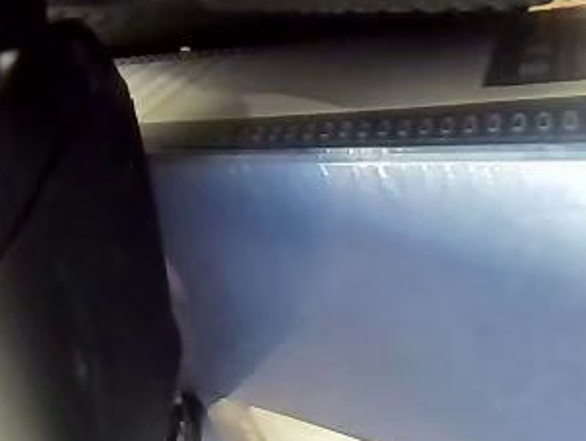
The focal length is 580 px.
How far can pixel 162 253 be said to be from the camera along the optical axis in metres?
0.08

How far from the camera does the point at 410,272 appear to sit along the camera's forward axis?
0.07 metres

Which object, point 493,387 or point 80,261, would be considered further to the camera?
point 493,387

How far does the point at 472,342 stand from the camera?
0.260ft

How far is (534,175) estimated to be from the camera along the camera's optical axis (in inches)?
2.49

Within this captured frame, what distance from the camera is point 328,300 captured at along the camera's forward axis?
0.267 ft

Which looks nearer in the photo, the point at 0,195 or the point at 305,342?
the point at 0,195

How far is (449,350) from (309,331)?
19 millimetres

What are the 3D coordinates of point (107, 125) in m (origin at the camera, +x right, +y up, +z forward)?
(-0.020, 0.010, 0.062)

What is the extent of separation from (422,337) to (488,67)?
0.04 m

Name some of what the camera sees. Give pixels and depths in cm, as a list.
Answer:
- cover [536, 362]: 7.8 cm

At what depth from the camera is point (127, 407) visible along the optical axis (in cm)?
6.9

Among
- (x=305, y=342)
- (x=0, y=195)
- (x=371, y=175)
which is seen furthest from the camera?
(x=305, y=342)

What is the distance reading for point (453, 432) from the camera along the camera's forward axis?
91 mm

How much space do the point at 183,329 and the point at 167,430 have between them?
16 millimetres

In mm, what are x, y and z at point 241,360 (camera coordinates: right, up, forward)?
(-8, -22, 95)

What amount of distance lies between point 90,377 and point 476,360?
4.9 cm

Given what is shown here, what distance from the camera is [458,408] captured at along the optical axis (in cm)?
8.8
